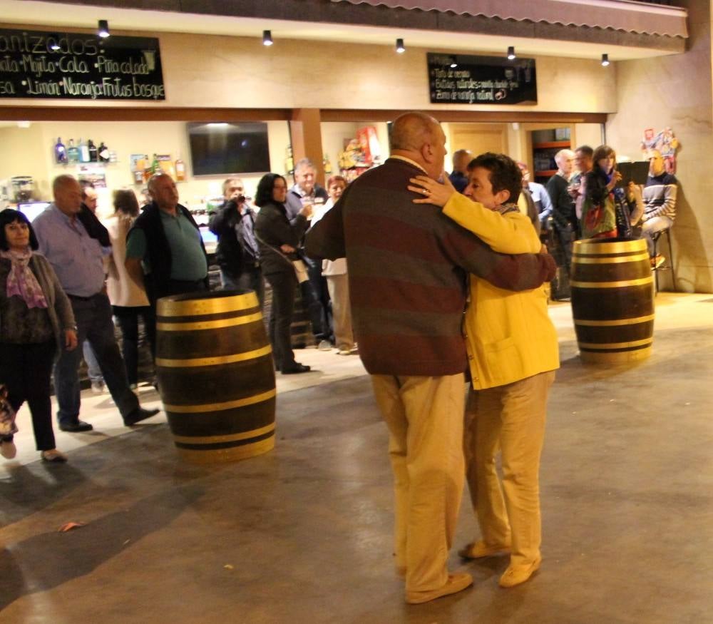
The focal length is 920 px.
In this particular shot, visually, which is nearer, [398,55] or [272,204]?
[272,204]

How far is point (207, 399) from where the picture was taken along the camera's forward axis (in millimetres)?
5043

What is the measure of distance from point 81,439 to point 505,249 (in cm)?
387

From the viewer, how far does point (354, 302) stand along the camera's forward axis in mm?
3174

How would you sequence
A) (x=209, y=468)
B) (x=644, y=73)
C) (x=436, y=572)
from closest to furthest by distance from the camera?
(x=436, y=572) < (x=209, y=468) < (x=644, y=73)

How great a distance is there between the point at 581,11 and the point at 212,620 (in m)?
8.45

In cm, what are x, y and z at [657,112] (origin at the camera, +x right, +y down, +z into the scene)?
(386, -256, 1176)

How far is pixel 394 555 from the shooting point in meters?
3.59

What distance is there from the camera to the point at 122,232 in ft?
24.2

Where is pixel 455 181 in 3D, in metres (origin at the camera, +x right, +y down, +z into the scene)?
(0.84, -1.11, 7.81)

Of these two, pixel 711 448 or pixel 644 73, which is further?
pixel 644 73

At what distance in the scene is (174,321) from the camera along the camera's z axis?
5.05 meters

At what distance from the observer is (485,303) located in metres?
3.24

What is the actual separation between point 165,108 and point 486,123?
255 inches

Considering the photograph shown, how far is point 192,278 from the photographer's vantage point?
6469mm

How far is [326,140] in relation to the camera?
10648 millimetres

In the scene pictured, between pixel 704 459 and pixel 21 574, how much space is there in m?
3.22

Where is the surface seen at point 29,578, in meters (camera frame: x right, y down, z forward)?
(-1.36, 1.11, 3.82)

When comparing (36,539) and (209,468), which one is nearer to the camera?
(36,539)

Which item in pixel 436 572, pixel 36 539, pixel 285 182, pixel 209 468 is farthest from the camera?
pixel 285 182

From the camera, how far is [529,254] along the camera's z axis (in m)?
3.18

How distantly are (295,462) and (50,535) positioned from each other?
4.47ft

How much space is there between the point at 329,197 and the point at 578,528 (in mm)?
5551
